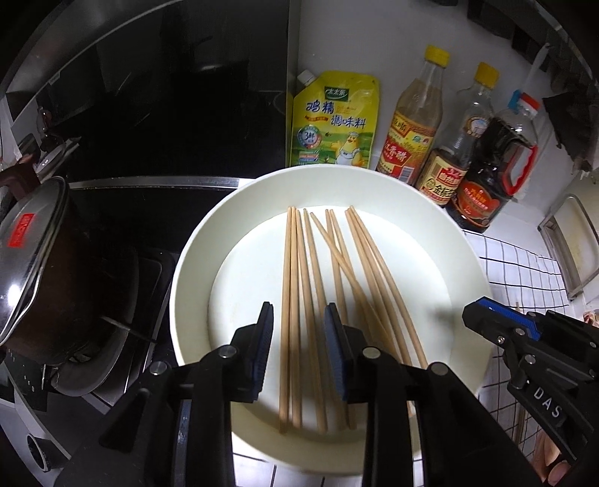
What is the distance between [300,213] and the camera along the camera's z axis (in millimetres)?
273

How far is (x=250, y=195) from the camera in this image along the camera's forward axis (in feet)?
0.747

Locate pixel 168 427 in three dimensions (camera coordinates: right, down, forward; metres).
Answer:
(-0.039, 0.053, 0.045)

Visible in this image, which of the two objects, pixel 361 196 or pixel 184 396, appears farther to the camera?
pixel 361 196

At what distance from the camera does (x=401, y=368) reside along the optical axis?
67 millimetres

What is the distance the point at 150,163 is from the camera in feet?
1.043

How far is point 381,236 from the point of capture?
0.264 meters

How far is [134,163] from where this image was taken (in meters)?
0.318

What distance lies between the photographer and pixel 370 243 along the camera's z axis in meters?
0.255

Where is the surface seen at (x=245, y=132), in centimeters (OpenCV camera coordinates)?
(-7.1, -15.7, 26.7)

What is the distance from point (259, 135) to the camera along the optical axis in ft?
0.888

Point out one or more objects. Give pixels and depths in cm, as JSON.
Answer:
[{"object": "shallow white plate", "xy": [430, 224], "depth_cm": 23.5}]

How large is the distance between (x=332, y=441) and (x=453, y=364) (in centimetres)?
13.9

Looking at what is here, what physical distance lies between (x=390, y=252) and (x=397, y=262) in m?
0.015

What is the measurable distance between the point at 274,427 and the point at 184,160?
0.370 metres

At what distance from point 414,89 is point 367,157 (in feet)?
0.453

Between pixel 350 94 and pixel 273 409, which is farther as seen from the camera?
pixel 350 94

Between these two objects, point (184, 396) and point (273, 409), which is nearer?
point (184, 396)
